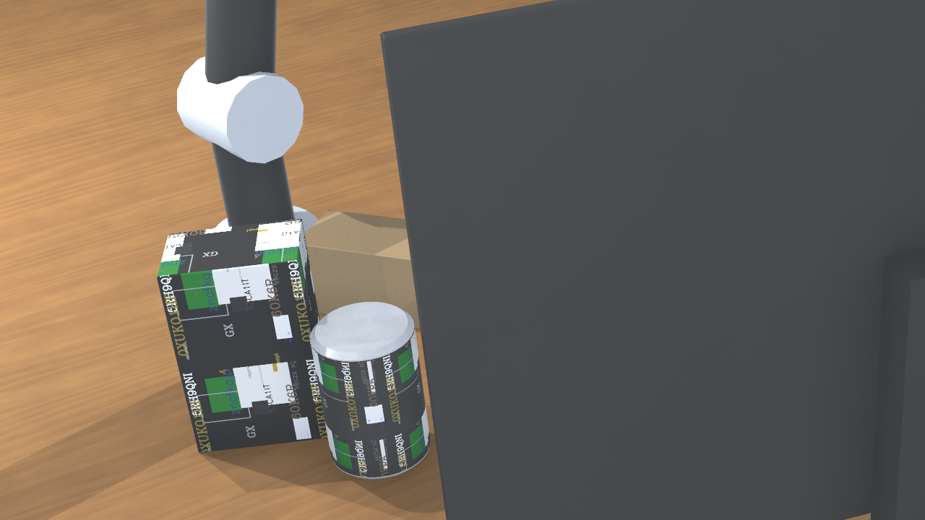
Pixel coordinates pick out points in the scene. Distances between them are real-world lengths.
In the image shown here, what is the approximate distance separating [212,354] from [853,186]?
0.53m

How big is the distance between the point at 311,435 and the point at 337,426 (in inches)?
2.79

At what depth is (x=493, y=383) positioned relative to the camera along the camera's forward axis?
0.66 metres

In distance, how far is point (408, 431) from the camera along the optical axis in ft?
3.32

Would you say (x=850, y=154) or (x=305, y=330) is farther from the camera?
(x=305, y=330)

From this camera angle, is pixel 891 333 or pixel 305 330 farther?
pixel 305 330

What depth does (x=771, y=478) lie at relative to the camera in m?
0.73

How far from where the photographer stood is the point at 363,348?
0.97 m

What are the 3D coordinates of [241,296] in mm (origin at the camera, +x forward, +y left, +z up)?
(1010, 157, -26)

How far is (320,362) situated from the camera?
98.8 cm

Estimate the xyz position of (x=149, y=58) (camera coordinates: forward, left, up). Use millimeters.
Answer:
(1834, 403, 261)

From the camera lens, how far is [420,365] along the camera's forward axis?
1.15 metres

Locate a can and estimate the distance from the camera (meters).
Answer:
[371,389], 0.983 meters

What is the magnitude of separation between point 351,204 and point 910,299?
81.5 centimetres

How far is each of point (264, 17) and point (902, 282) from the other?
684mm

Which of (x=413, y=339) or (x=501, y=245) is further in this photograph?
(x=413, y=339)

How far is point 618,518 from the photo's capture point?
0.72 meters

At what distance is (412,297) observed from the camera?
3.877ft
